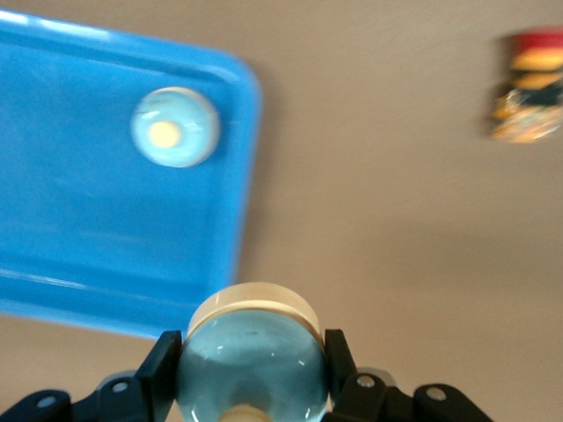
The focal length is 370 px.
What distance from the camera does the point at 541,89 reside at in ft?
0.88

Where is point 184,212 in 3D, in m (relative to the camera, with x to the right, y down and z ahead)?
(-0.088, 0.002, 0.333)

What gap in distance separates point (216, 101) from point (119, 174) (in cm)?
10.9

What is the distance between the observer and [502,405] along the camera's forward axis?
40.9 cm

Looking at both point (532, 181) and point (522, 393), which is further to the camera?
point (522, 393)

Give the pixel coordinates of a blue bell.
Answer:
[251, 370]

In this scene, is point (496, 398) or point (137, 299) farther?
point (496, 398)

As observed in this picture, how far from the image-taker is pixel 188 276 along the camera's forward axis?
1.167 feet

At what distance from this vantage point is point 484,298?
1.185ft

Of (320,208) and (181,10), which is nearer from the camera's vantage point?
(181,10)

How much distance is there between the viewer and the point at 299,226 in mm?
338

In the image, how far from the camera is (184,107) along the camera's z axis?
0.891ft

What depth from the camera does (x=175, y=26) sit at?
28.2 centimetres

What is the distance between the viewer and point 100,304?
0.36 m

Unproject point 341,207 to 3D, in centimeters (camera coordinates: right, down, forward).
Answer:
(5.4, -0.3, 33.1)

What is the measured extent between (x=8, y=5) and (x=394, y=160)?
33.0 cm

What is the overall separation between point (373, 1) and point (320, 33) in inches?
1.75

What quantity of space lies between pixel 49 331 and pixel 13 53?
0.906ft
